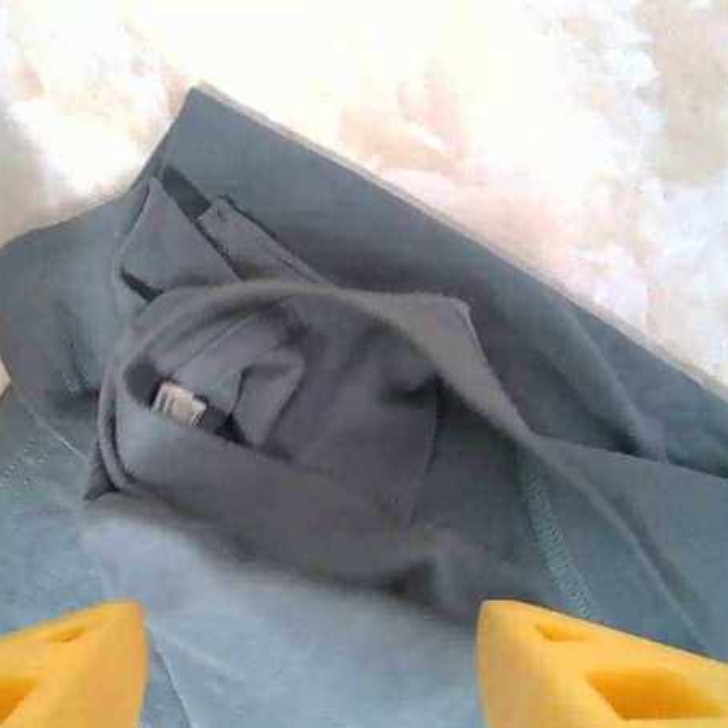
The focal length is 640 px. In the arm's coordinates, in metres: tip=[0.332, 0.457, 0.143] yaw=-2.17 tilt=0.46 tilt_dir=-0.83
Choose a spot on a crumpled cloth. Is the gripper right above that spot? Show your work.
Crumpled cloth: at (356, 403)
Going straight down, the gripper lands at: (278, 529)
Gap right in the image ≈ 0.029 m
Gap up in the image ≈ 0.032 m
Image right, in the arm's axes = (cos(yaw), sin(yaw)) = (cos(-2.17), sin(-2.17)) = (-0.564, -0.826)
Image up, in the arm's axes = (-sin(yaw), cos(yaw)) = (0.826, -0.564)
Move = gap right × image right + gap up × image up = 0.029 × (-0.564, -0.826) + 0.032 × (0.826, -0.564) = (0.010, -0.042) m
Target = tip + move = (0.332, 0.457) + (0.010, -0.042) = (0.342, 0.415) m
Distance to move = √(0.010² + (-0.042)²) = 0.043 m
Lined up (within 0.02 m)? 0.043 ≥ 0.02, so no
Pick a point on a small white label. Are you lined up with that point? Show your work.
Small white label: at (174, 403)
Going straight down, the gripper lands at: (278, 529)
Gap right in the image ≈ -0.028 m
Gap up in the image ≈ 0.033 m
Image right, in the arm's axes = (cos(yaw), sin(yaw)) = (cos(-2.17), sin(-2.17)) = (-0.564, -0.826)
Image up, in the arm's axes = (-sin(yaw), cos(yaw)) = (0.826, -0.564)
Move = gap right × image right + gap up × image up = -0.028 × (-0.564, -0.826) + 0.033 × (0.826, -0.564) = (0.043, 0.005) m
Target = tip + move = (0.332, 0.457) + (0.043, 0.005) = (0.375, 0.462) m
Distance to move = √(0.043² + 0.005²) = 0.043 m
Lined up (within 0.02 m)? 0.043 ≥ 0.02, so no
